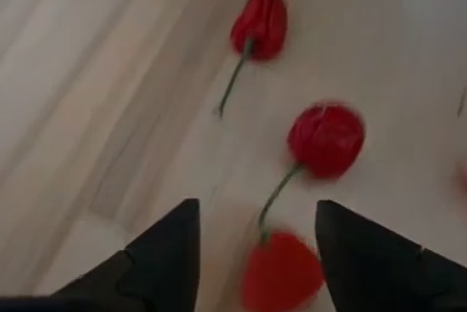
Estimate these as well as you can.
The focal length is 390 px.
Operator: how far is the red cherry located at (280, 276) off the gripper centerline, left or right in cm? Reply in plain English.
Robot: The arm's lateral step to align the jaws with the red cherry located at (280, 276) is 0.7 centimeters right.
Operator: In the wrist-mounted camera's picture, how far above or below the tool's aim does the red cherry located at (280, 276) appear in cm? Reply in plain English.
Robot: On the wrist cam picture, the red cherry located at (280, 276) is away from where the fingers aim, vertically, by 1.9 centimeters down.
